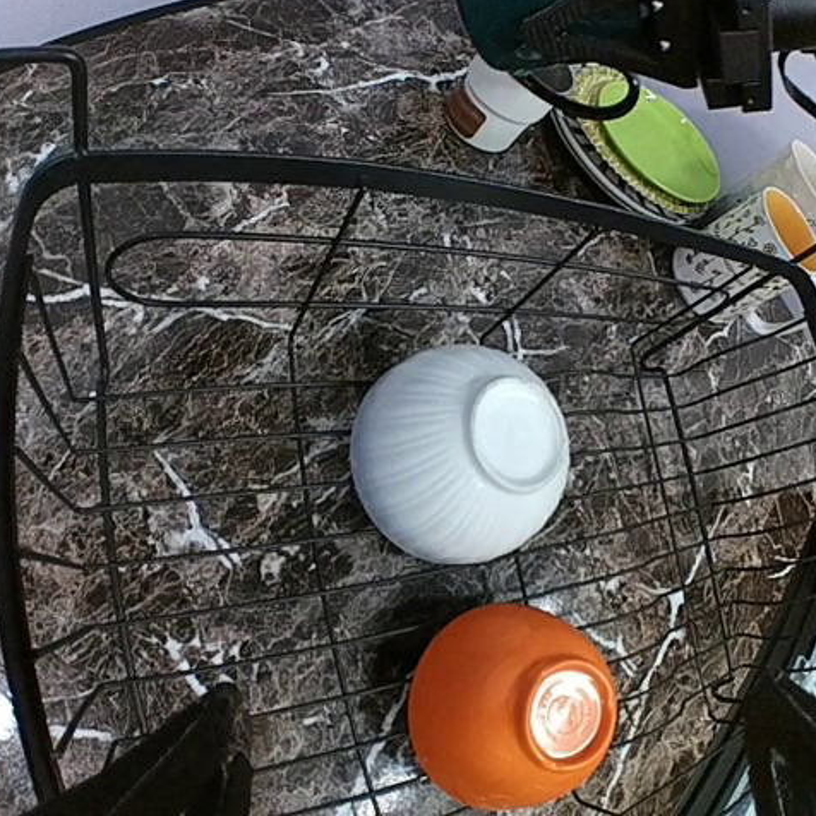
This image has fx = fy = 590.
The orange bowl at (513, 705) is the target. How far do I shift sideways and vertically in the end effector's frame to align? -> right 0.009m, then down 0.132m
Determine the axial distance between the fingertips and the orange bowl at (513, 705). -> 0.103m
